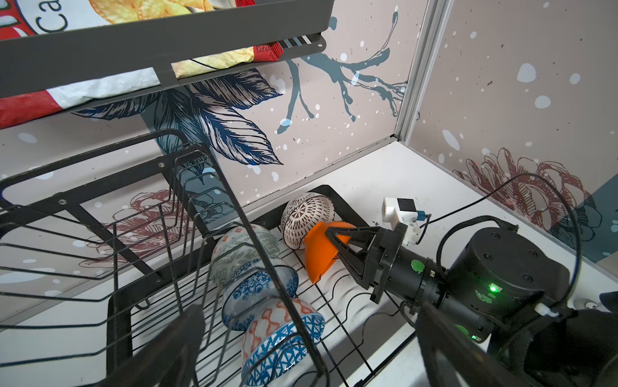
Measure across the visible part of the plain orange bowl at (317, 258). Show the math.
Physical size ≈ 6.1 cm
Opposite edges: (305, 237), (337, 257)
Size in pixels = √((337 - 305)² + (257 - 237)²) = 38 px
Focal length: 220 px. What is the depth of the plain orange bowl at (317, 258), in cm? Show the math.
Distance from the camera = focal length × physical size / size in pixels = 220 × 6.1 / 38 = 35.3 cm
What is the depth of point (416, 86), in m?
0.63
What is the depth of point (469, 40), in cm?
49.1
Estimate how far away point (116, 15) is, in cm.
17.9
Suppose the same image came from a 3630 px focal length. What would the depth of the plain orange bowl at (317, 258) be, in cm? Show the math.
Distance from the camera = focal length × physical size / size in pixels = 3630 × 6.1 / 38 = 582.7 cm
